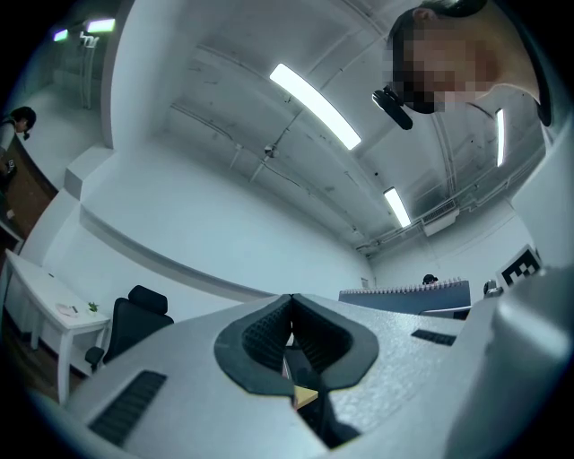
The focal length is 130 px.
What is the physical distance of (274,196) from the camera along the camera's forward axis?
243.7 centimetres

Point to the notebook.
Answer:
(408, 295)

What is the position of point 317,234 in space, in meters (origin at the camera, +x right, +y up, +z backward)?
(0.583, -0.137, -2.724)

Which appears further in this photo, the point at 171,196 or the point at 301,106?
the point at 301,106

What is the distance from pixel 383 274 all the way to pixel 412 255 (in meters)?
1.01

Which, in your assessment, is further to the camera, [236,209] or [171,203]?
[236,209]

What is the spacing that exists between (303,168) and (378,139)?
4.522ft

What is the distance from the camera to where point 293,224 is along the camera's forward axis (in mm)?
2399

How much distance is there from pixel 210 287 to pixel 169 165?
5.444 ft

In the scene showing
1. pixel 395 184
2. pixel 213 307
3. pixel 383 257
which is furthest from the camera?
pixel 383 257

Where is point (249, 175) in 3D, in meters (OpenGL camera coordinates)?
(-0.656, 0.892, -2.159)

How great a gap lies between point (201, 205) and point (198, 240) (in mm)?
459

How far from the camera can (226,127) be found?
5.579 ft

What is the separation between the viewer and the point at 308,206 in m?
2.66

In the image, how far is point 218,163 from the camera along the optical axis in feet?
6.34

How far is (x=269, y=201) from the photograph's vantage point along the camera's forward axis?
90.10 inches

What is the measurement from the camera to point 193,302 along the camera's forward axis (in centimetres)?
106.2

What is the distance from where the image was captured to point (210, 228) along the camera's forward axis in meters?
1.42
